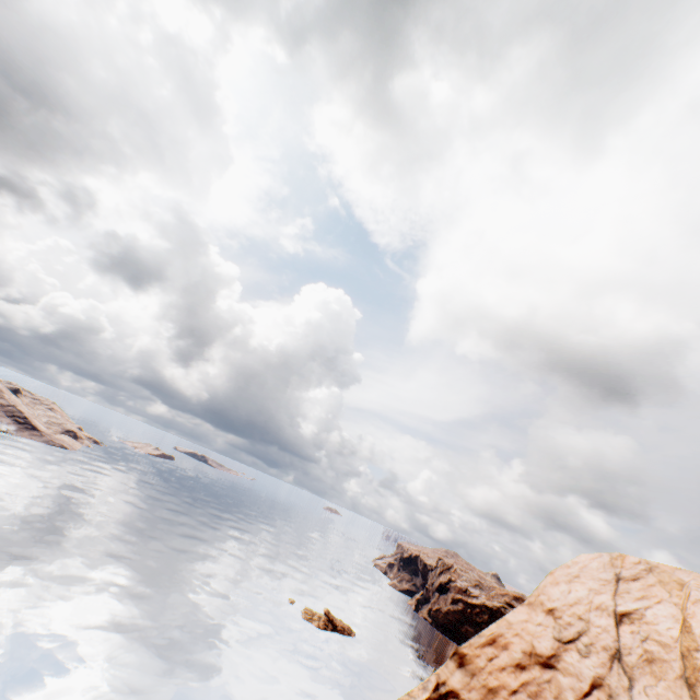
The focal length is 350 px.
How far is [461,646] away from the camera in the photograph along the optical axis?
41406 mm

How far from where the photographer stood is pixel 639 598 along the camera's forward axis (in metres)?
33.9

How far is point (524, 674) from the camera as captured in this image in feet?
116

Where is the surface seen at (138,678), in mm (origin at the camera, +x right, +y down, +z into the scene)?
(-19879, 30872, 32875)

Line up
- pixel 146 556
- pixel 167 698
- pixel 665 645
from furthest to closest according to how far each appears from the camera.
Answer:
pixel 146 556, pixel 167 698, pixel 665 645

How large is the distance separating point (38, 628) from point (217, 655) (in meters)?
18.5

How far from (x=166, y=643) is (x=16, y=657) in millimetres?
14350

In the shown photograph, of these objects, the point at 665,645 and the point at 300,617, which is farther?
the point at 300,617

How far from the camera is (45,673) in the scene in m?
29.3

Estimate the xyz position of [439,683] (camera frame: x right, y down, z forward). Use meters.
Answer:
(10.04, 37.50, 39.41)

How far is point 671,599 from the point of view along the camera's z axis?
31594 mm

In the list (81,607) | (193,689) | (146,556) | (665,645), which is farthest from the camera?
(146,556)

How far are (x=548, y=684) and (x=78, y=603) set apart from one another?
50481mm

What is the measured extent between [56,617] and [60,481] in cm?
5624

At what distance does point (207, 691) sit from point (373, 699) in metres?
23.5

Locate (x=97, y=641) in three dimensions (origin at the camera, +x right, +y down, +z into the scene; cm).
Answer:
(-2546, 2943, 3534)

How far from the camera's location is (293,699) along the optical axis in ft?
128

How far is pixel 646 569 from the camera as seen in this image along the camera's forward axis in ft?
119

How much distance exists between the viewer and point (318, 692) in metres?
42.3

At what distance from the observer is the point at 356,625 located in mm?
68688

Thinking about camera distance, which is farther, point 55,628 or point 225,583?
point 225,583

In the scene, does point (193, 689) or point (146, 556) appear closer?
point (193, 689)

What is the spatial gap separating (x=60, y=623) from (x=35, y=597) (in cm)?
532
